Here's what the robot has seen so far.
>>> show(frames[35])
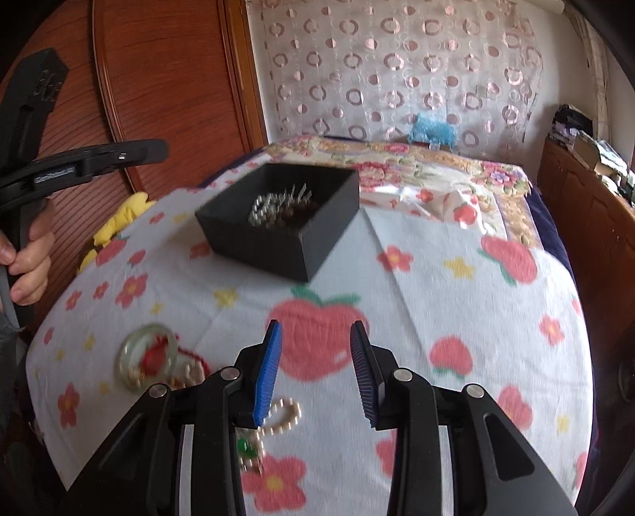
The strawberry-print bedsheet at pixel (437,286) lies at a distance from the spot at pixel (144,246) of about 37.9 centimeters.
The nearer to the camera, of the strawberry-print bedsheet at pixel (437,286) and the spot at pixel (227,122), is the strawberry-print bedsheet at pixel (437,286).
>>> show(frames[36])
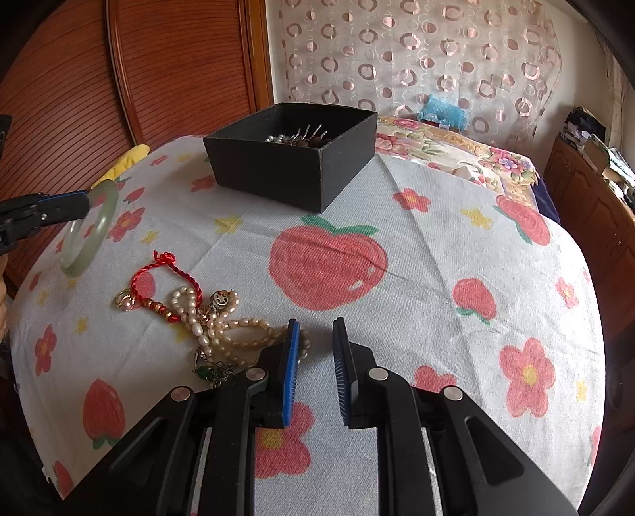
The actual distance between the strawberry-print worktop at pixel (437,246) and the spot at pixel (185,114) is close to 109.4 centimeters.
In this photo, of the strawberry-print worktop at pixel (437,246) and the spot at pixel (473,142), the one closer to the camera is the strawberry-print worktop at pixel (437,246).
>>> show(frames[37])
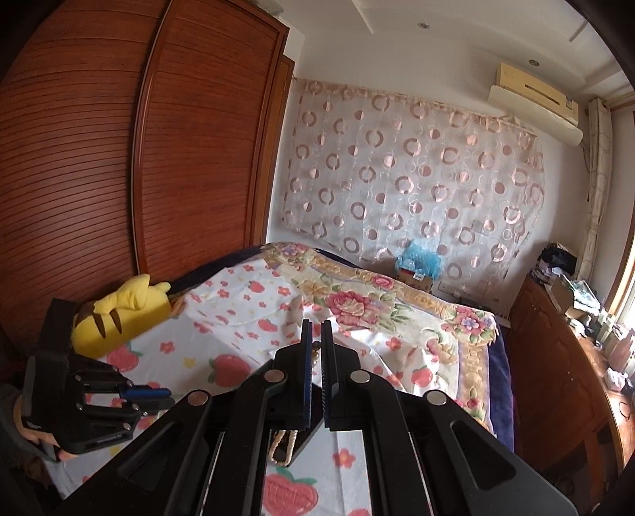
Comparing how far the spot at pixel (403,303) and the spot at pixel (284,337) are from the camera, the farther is the spot at pixel (403,303).
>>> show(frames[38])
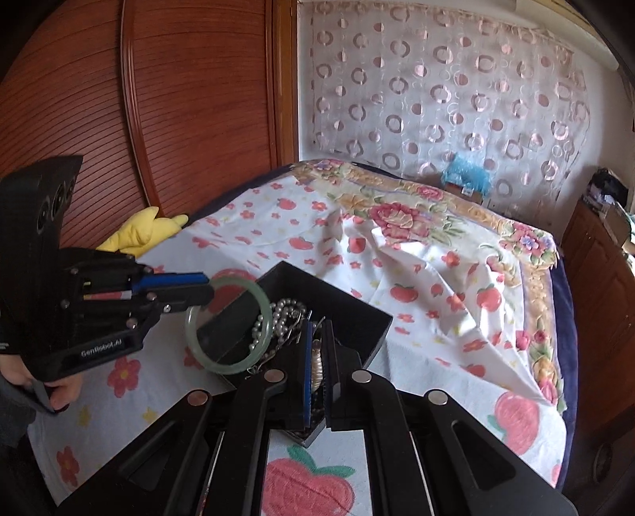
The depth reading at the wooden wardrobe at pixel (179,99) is 62.6 centimeters.
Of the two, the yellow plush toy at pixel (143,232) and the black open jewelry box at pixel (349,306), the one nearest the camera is the black open jewelry box.
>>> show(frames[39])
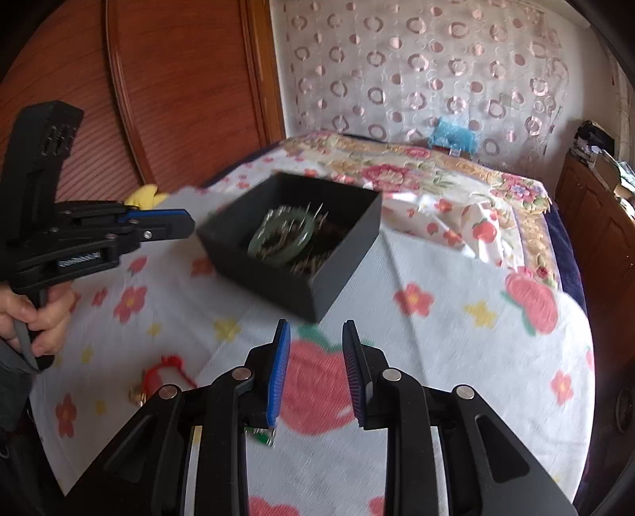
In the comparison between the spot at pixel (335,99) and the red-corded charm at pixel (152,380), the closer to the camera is the red-corded charm at pixel (152,380).
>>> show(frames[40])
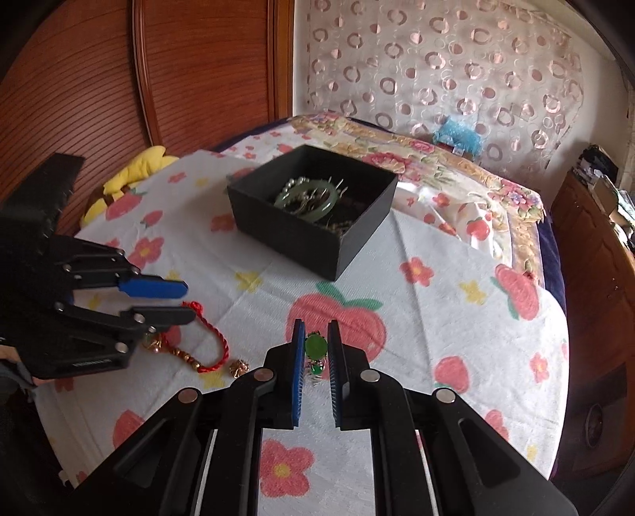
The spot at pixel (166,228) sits 26.0 centimeters from the camera.
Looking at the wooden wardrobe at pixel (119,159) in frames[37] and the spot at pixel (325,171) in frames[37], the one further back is the spot at pixel (325,171) in frames[37].
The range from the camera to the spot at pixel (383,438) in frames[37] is 5.1 centimeters.
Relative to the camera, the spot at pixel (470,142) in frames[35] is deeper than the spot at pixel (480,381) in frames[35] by 131.0 centimeters.
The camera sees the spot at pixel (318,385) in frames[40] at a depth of 16.0 centimeters.
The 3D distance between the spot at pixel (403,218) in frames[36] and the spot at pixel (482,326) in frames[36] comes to 10.5 centimeters.
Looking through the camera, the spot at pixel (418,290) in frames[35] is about 19.5 centimeters away.
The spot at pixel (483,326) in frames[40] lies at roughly 18.8 centimeters from the camera.
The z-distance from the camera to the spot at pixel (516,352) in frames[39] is 14.6 centimeters.
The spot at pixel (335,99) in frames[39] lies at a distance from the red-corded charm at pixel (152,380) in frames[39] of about 218.1 centimeters.
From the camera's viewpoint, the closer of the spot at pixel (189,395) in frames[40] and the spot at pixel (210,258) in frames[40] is the spot at pixel (189,395) in frames[40].
